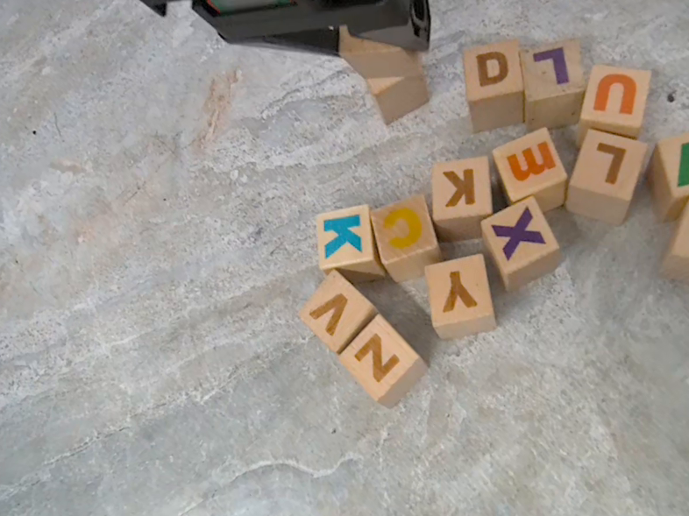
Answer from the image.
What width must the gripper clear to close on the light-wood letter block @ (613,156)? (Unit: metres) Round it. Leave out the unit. 0.03
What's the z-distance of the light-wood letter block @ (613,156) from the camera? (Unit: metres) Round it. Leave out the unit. 0.29
